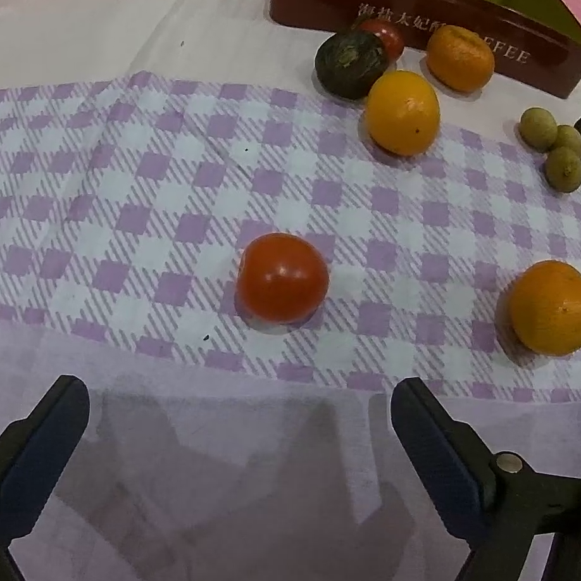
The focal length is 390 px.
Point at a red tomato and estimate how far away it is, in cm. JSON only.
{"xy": [281, 276], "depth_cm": 12.4}
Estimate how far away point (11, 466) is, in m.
0.06
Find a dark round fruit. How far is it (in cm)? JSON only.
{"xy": [351, 59], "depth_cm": 16.4}
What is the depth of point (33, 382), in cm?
13.2
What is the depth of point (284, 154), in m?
0.17
